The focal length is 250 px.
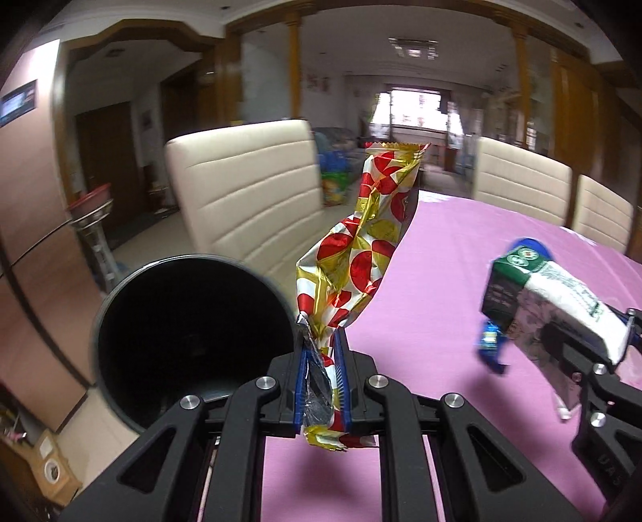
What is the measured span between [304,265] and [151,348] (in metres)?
0.248

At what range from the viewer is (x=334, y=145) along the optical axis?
4050 millimetres

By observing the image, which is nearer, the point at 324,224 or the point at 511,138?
the point at 324,224

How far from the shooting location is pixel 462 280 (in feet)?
0.956

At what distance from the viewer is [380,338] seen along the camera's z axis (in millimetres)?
224

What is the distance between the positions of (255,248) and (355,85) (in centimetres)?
615.1

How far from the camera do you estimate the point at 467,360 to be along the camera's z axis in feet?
0.626

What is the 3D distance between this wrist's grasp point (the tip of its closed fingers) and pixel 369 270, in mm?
49

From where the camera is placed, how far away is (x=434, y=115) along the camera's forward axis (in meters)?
4.429

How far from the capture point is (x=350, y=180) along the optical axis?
294.5cm

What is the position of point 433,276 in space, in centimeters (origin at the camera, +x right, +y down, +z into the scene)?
(14.7, 0.4, 30.1)

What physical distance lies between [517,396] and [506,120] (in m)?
5.015

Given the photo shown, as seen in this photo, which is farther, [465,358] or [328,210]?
[328,210]

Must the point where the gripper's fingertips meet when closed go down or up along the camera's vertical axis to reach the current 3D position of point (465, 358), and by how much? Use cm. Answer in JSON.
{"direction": "down", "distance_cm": 4.4}

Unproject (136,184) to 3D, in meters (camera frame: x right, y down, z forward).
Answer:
(-3.010, -1.455, 2.988)

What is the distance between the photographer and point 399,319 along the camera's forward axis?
0.797 feet

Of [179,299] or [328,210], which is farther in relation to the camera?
[328,210]

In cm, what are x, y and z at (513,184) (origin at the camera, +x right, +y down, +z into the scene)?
(66.2, -30.9, 61.9)

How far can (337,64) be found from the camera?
12.659 feet

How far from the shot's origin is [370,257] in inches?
5.78

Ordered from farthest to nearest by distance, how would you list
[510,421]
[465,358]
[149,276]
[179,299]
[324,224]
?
1. [324,224]
2. [179,299]
3. [149,276]
4. [465,358]
5. [510,421]

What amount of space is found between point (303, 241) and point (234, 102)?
2.494 meters

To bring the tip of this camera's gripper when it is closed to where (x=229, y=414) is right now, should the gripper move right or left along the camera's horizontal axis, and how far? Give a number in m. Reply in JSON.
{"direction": "left", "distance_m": 0.026}

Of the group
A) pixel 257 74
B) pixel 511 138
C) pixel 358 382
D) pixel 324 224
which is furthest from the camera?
pixel 511 138

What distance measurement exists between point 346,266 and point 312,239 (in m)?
0.540

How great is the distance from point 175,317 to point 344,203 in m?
2.787

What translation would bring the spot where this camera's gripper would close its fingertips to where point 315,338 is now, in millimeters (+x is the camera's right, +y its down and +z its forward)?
(-3, -4, -16)
